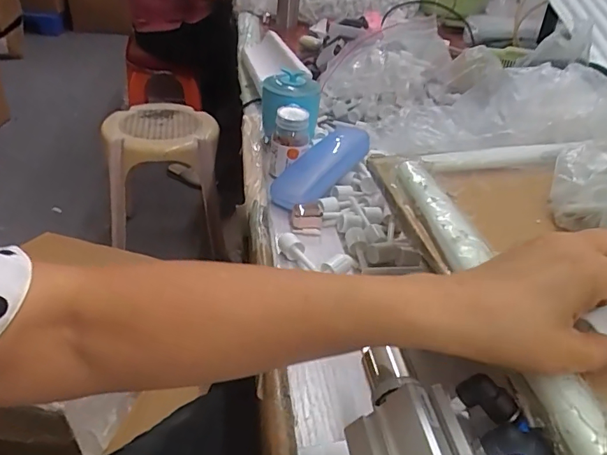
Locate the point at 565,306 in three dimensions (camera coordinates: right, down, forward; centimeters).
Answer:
(11.8, 3.6, 21.0)

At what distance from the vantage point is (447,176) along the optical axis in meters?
0.413

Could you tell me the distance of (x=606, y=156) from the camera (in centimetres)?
36.3

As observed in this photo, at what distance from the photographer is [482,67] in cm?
64.5

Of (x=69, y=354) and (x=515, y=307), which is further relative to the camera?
(x=69, y=354)

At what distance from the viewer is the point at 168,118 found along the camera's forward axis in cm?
144.3

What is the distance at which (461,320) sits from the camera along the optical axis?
20.7 centimetres

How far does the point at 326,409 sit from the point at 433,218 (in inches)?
6.27

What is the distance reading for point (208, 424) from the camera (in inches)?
18.33

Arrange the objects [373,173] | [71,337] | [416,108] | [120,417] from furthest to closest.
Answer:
[120,417]
[416,108]
[373,173]
[71,337]

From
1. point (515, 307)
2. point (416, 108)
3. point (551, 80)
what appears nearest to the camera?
point (515, 307)

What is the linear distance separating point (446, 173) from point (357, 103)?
0.352 metres

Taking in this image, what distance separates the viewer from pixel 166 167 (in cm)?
196.9

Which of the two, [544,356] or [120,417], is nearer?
[544,356]

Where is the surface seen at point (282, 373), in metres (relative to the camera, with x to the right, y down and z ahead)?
(-0.015, 0.107, 0.343)

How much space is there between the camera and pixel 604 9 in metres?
1.027

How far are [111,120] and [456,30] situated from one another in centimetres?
108.7

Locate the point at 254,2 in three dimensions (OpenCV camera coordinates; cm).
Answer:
(-17.5, -79.5, 164.9)

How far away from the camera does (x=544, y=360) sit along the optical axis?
209mm

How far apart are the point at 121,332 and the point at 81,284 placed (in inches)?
1.32

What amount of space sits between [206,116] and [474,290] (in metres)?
1.345

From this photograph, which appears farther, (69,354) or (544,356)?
(69,354)

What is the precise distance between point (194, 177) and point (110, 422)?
4.034ft
